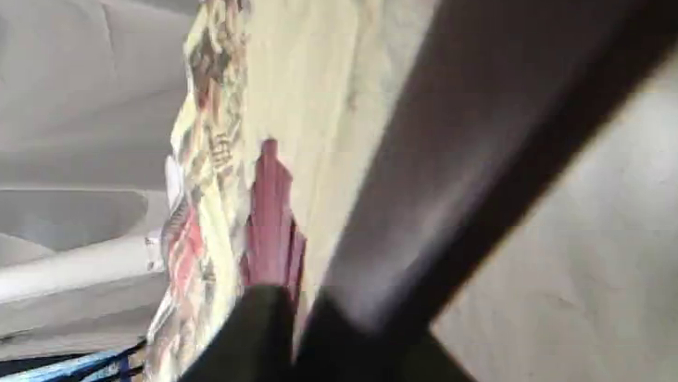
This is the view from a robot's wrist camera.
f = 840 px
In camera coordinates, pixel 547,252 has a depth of 17.6 cm.
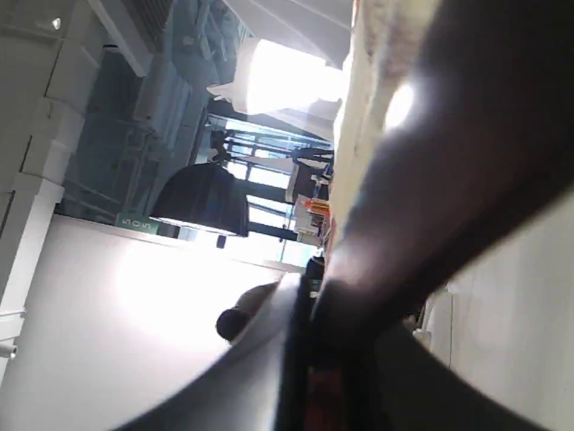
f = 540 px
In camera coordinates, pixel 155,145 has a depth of 531.7 cm.
